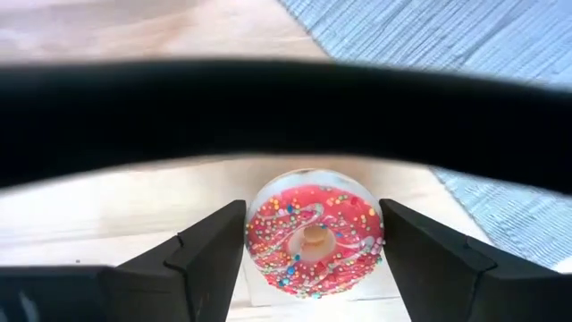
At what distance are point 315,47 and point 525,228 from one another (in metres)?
0.115

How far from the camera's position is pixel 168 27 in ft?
0.339

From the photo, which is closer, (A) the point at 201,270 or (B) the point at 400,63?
(A) the point at 201,270

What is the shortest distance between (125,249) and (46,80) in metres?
0.077

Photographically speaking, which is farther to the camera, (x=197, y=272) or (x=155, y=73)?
(x=155, y=73)

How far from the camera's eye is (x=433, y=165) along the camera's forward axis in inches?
4.51

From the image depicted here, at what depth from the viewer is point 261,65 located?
0.346 feet

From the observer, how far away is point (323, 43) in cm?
10.0

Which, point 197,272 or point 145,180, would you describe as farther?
point 145,180

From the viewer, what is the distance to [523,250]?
0.124 metres

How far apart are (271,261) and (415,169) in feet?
0.220

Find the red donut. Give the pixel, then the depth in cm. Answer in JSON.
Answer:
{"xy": [312, 241], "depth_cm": 10.6}

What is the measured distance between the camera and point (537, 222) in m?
0.119

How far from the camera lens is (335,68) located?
0.104 m

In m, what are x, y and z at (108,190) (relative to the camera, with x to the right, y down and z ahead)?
(-0.078, 0.012, 0.125)

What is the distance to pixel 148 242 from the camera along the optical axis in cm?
13.2

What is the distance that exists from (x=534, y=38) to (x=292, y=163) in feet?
0.309

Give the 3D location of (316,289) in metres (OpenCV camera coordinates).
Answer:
(0.011, 0.047, 0.107)
